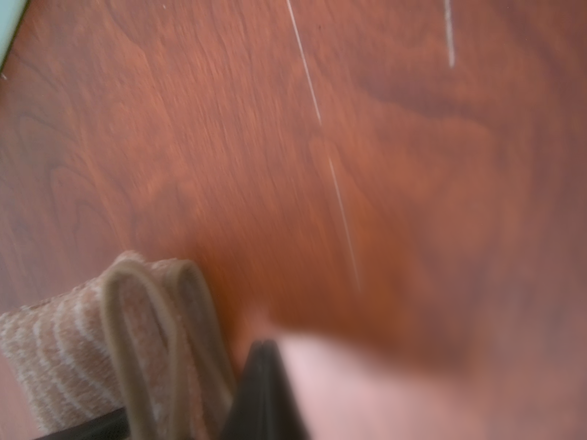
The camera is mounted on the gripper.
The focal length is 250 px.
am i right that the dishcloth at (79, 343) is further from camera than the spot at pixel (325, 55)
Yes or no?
Yes.
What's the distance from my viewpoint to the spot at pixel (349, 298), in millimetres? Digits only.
82
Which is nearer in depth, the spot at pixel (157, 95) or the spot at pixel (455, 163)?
spot at pixel (455, 163)
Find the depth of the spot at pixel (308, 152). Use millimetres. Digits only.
78
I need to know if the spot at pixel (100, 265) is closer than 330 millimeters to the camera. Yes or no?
Yes.
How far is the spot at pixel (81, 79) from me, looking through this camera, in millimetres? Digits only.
115
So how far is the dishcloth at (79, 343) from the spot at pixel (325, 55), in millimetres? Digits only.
147
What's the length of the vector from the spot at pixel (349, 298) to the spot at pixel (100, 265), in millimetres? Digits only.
158
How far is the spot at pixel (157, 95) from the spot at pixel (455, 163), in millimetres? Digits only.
108
